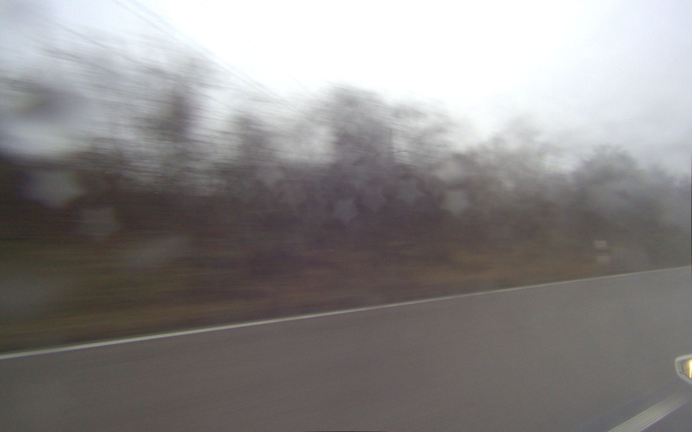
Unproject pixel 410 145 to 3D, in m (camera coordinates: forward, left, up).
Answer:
(13.42, -2.33, 2.66)

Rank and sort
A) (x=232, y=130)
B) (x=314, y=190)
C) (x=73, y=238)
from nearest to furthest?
1. (x=73, y=238)
2. (x=232, y=130)
3. (x=314, y=190)

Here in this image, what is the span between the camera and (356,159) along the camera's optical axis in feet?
40.1

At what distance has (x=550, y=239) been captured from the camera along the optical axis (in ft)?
51.7

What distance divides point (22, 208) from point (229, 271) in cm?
424

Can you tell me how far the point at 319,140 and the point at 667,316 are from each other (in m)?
9.19

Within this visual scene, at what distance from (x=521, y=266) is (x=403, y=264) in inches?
169

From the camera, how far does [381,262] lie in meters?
10.4

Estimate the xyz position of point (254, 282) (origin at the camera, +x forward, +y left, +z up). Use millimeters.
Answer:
(8120, 2163, -1395)

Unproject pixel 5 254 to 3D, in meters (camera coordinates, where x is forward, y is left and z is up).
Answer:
(6.73, 6.51, -0.65)

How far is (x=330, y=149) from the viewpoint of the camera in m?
11.7

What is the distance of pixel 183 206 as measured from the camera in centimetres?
922

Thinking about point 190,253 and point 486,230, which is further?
point 486,230

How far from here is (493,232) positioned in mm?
14438

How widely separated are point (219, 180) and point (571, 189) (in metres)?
17.9

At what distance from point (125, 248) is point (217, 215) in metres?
2.26

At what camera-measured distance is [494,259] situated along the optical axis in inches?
495

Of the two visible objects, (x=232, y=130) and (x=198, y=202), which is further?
(x=232, y=130)

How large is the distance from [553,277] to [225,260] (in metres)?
8.53

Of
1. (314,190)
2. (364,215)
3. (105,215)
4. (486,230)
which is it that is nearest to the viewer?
(105,215)

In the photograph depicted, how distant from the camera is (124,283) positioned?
7060mm

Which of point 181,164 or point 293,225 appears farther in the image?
point 293,225

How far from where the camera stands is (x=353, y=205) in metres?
11.9
